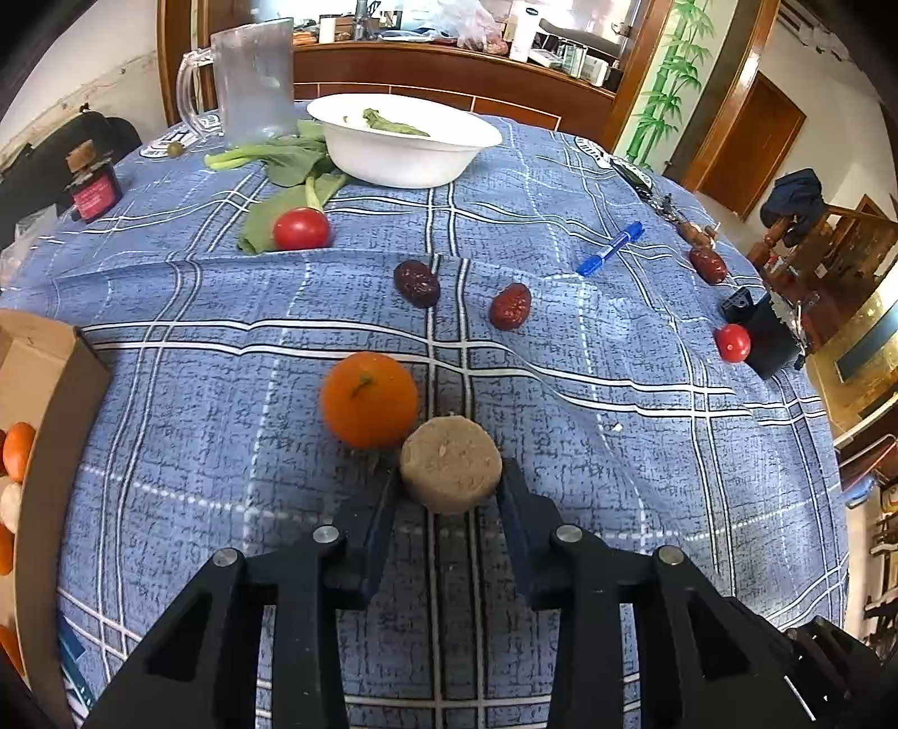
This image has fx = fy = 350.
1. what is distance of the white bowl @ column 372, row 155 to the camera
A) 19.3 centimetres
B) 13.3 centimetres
A
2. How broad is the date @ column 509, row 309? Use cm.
1.9 centimetres.
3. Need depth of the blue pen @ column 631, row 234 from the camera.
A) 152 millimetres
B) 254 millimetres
B
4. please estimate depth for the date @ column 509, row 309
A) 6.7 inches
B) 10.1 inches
A
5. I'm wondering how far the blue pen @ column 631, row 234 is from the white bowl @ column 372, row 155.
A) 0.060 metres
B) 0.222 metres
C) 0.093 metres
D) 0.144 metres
B
